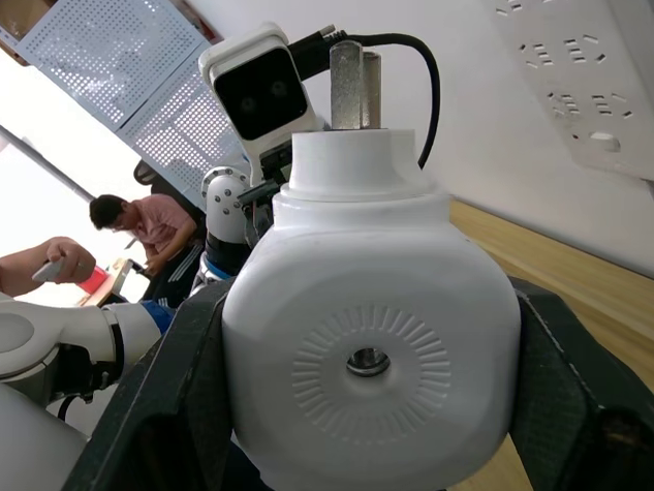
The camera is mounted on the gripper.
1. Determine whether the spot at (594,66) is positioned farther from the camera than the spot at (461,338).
yes
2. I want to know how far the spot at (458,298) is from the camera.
7.2 cm
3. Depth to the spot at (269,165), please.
24.0 cm
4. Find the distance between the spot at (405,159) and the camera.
7.8 cm
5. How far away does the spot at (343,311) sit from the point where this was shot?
7.3 cm
